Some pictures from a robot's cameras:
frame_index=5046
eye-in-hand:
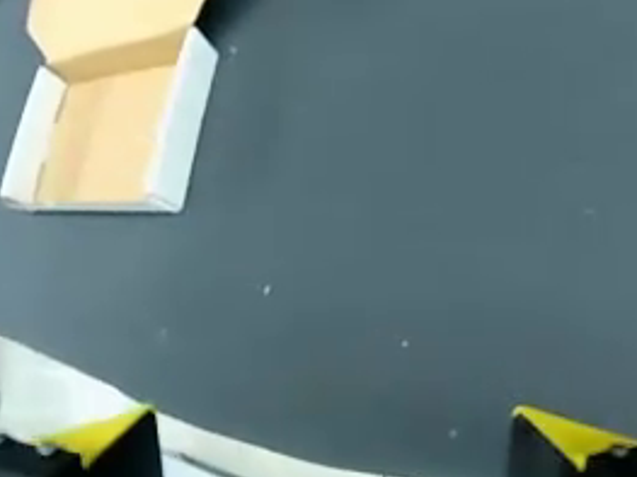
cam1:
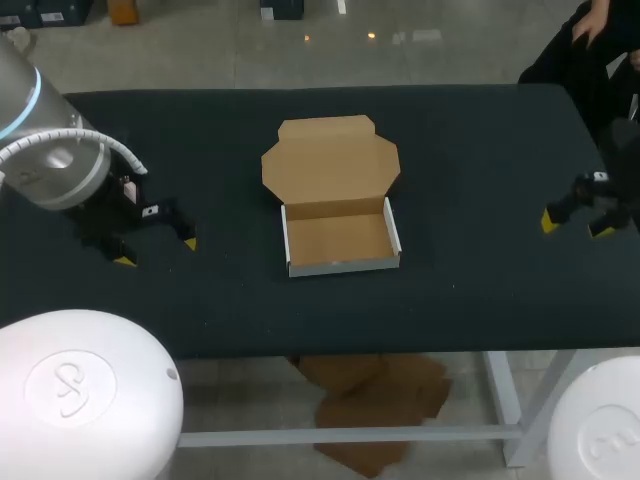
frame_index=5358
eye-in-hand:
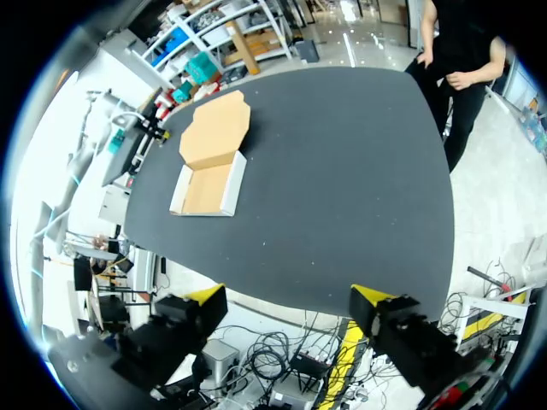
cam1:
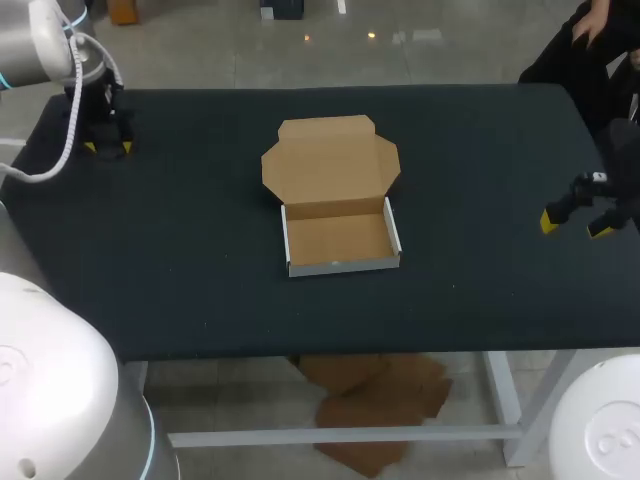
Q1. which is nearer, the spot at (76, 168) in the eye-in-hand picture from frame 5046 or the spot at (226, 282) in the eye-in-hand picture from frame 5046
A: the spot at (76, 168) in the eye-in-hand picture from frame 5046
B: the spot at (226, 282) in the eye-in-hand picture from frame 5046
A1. B

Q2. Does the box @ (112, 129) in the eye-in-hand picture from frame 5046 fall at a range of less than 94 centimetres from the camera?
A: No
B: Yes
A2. B

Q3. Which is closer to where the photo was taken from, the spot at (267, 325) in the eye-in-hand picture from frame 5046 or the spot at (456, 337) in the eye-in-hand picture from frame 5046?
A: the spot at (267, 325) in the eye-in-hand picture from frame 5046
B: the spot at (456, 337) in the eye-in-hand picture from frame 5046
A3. B

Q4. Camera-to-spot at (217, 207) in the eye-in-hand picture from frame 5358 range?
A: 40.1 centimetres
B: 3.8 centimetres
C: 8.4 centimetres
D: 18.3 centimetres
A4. A

